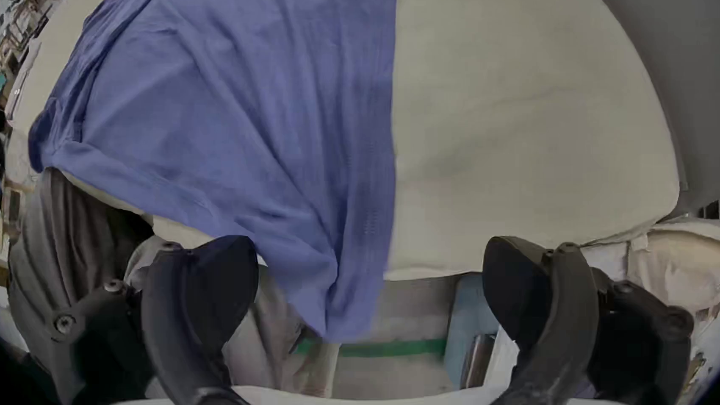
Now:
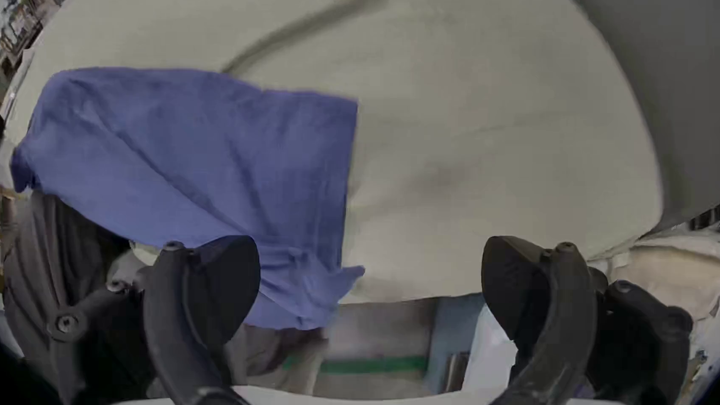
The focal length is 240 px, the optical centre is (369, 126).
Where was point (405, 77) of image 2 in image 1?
[436, 51]
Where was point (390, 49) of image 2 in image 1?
[419, 24]
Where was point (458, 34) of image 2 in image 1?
[484, 12]
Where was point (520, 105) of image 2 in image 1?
[546, 82]
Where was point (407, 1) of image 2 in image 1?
out of view
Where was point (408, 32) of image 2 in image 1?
[435, 8]
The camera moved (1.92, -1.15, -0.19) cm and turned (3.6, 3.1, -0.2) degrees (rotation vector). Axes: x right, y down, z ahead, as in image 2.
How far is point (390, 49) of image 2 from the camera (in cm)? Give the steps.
Match in image 1: (419, 24)
Lens distortion: too large to triangulate
Depth ≈ 26.4 cm
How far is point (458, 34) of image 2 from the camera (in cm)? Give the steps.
Match in image 1: (484, 12)
Lens distortion: too large to triangulate
Depth ≈ 29.7 cm
